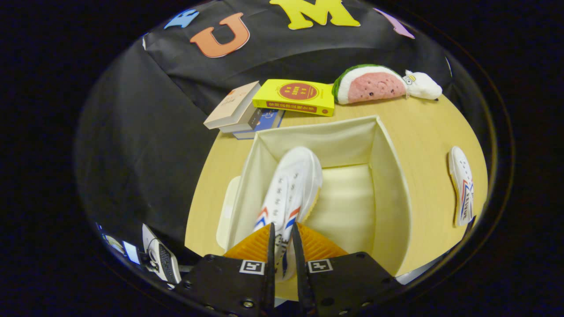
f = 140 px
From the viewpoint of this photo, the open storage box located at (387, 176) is 15.5 centimetres away.
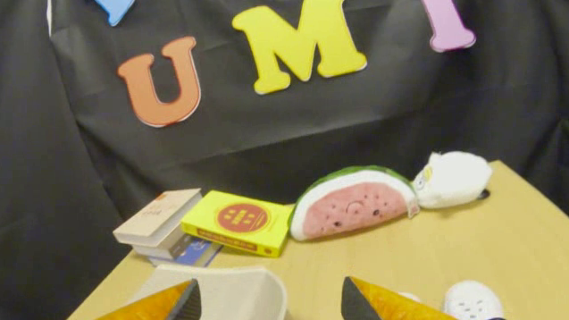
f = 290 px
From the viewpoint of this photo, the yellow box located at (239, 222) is 66.6 centimetres away.
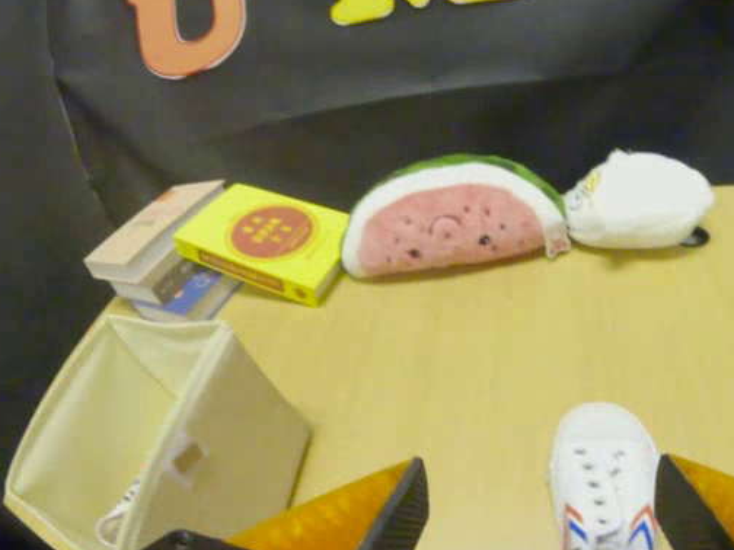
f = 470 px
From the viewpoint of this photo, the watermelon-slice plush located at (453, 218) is 56.4 centimetres away.
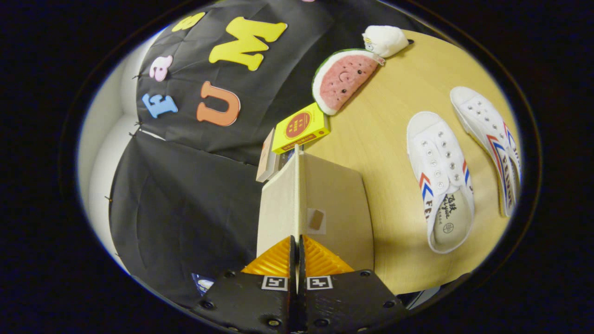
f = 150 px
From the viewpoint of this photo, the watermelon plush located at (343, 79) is 35.2 centimetres away.
